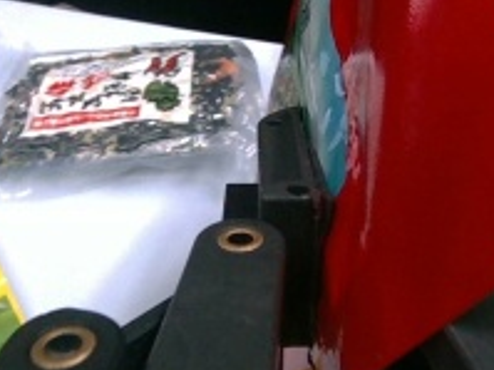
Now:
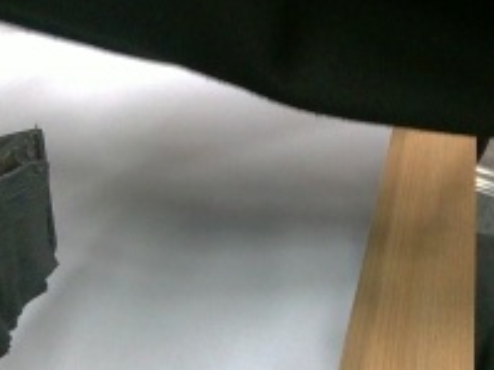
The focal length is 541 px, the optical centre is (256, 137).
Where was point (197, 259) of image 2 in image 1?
out of view
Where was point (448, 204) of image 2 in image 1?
hidden
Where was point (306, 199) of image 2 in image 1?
out of view
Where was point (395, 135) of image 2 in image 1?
hidden
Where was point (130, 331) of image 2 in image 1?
out of view
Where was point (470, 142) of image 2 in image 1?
out of view
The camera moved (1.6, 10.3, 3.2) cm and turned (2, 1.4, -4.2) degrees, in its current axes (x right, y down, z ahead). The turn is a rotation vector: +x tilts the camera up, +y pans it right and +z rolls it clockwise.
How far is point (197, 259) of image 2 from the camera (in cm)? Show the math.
Same point in image 1: out of view, so can't triangulate
Depth by eye: about 20.2 cm
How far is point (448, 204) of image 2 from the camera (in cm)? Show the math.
Same point in image 1: hidden, so can't triangulate
Depth by eye: about 26.9 cm
